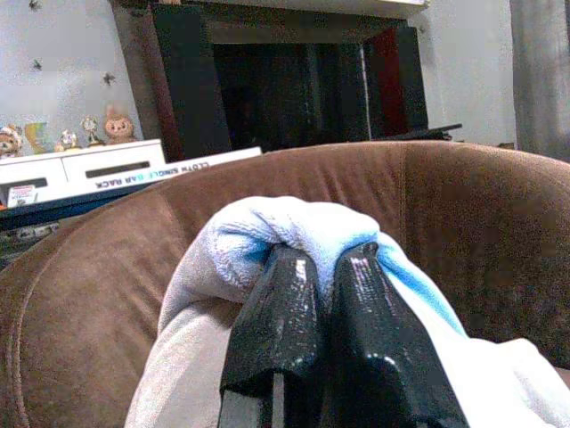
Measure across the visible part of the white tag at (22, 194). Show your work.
True size ≈ 8.0 cm
Endpoints: (8, 198), (36, 192)
Size in pixels = √((36 - 8)² + (198 - 192)²) = 29 px
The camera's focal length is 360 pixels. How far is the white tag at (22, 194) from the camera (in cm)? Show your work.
Depth = focal length × true size / size in pixels = 360 × 8.0 / 29 = 99.3 cm
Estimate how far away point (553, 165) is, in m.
0.517
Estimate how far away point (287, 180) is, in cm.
71.1
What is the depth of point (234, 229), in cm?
9.5
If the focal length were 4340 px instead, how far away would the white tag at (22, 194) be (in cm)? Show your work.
Depth = focal length × true size / size in pixels = 4340 × 8.0 / 29 = 1197.2 cm
